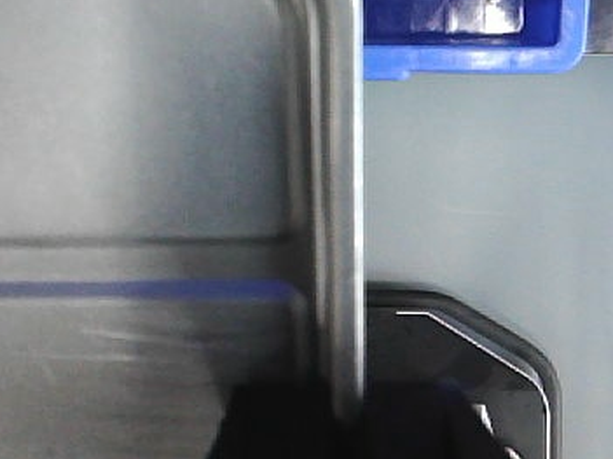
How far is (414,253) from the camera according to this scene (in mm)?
1015

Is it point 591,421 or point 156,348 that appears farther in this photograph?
point 591,421

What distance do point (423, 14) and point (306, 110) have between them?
70.0 centimetres

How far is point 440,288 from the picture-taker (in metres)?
1.05

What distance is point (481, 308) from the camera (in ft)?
3.42

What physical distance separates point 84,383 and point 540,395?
1.16m

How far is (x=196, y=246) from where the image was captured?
125 mm

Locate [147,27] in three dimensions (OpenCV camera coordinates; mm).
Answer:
(-21, -27, 117)

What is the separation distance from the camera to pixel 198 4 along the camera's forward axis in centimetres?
11.6

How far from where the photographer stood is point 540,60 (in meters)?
0.61

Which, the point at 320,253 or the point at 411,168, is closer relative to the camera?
the point at 320,253

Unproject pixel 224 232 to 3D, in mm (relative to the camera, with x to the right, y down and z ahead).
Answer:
(-12, 0, 124)

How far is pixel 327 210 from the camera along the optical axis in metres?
0.12

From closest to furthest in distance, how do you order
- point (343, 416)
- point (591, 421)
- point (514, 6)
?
point (343, 416), point (514, 6), point (591, 421)

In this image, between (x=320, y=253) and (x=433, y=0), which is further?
(x=433, y=0)

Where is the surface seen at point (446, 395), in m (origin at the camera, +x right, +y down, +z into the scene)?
(0.018, 0.022, 0.115)

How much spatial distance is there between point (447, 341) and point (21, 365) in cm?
114.9

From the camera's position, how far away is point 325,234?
0.400 feet

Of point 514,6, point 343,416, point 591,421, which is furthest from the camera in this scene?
point 591,421

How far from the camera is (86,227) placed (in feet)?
0.41

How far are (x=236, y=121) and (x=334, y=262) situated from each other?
0.95 inches

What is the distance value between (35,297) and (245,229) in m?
0.03

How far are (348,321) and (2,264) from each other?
5.1cm
